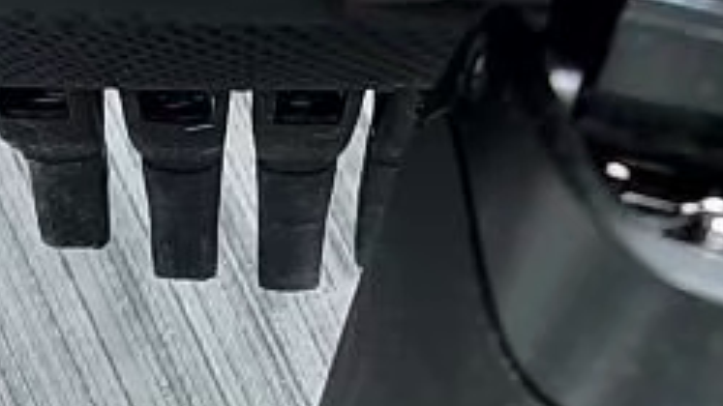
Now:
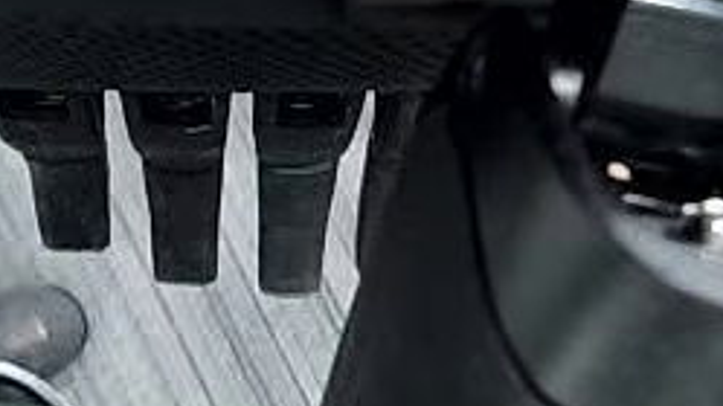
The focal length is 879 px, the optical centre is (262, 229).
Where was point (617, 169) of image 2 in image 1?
on the gripper
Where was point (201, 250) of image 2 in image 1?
on the gripper
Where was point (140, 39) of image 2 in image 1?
on the gripper
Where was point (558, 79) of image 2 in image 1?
on the gripper
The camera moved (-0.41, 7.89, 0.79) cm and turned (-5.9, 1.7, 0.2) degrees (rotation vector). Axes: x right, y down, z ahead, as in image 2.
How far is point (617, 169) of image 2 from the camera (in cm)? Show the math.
Same point in image 1: it moves with the camera, so can't triangulate
Depth by eye: about 6.4 cm
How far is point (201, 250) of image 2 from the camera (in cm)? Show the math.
Same point in image 1: it moves with the camera, so can't triangulate
Depth by eye: about 18.1 cm
